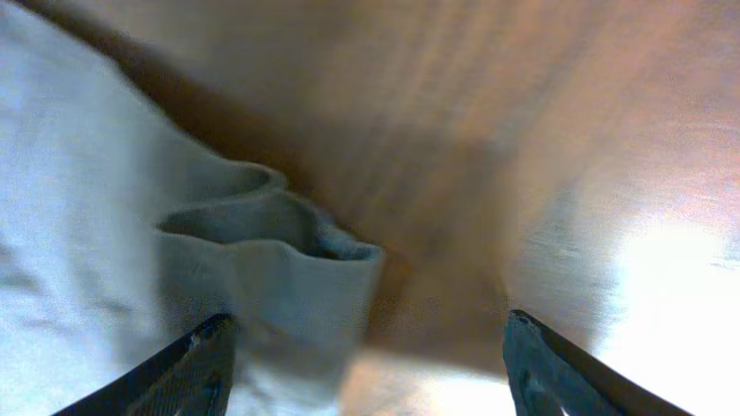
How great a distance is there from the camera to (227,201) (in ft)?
0.35

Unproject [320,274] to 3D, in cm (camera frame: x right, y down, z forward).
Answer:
(-1.3, 1.9, 10.4)

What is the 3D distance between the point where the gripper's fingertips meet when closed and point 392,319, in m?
0.01

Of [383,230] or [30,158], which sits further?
[30,158]

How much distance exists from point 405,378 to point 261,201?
6.6 centimetres

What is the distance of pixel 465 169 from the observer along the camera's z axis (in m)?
0.10

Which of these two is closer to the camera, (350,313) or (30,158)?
(350,313)

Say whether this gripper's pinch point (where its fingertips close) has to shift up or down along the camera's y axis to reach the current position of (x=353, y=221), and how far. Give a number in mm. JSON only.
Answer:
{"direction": "up", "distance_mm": 31}

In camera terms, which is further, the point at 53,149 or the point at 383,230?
the point at 53,149

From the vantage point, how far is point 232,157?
113 millimetres

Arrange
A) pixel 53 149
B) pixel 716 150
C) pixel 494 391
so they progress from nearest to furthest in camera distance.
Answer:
pixel 716 150 → pixel 494 391 → pixel 53 149

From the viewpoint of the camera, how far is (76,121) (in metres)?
0.12

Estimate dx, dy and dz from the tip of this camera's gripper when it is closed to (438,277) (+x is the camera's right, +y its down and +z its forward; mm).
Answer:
(20, -15, 7)

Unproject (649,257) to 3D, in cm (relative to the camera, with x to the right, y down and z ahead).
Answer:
(6.7, 1.2, 8.8)

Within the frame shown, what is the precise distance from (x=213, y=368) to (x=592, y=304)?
9.2 centimetres

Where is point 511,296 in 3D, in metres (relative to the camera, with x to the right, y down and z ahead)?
(0.038, 0.024, 0.098)

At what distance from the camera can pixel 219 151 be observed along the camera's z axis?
0.373 ft

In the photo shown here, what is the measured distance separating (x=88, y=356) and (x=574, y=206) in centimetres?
16.9

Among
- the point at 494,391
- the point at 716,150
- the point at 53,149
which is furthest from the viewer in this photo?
the point at 53,149

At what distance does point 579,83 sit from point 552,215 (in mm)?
31

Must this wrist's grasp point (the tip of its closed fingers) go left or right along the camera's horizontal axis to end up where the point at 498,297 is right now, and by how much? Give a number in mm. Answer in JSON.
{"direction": "right", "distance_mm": 35}

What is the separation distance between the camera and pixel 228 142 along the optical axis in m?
0.11

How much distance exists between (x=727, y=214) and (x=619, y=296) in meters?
0.03

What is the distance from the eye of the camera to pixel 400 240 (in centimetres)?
10.3

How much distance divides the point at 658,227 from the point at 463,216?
44 mm

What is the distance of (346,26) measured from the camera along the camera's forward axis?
9.8cm

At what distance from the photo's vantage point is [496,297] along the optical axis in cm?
9.9
